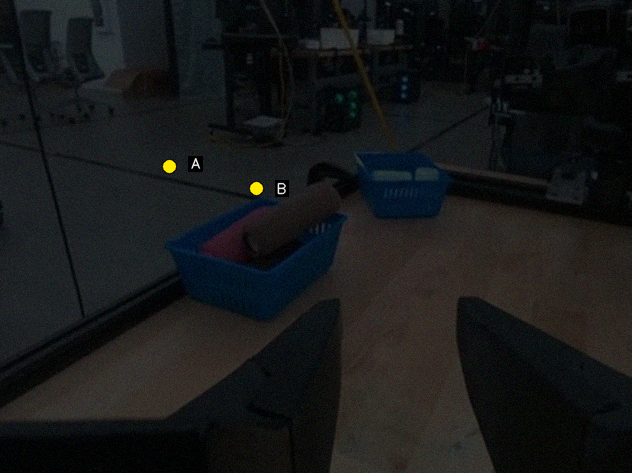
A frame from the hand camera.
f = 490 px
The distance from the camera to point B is 132 inches.
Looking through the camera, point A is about 150 inches away.
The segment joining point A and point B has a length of 35 inches.
